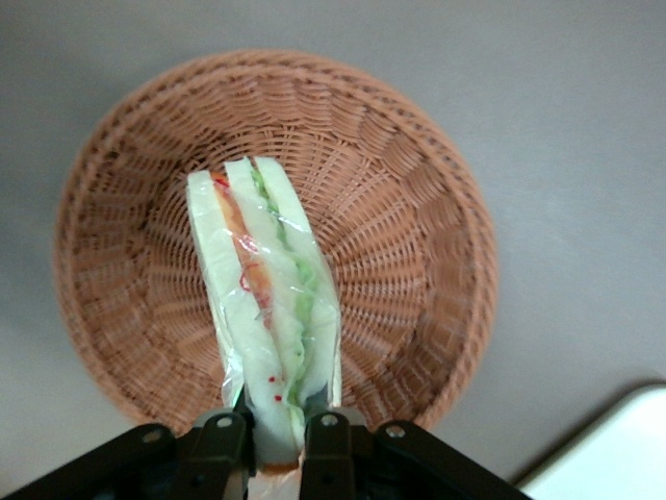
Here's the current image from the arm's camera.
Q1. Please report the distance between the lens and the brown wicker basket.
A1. 287mm

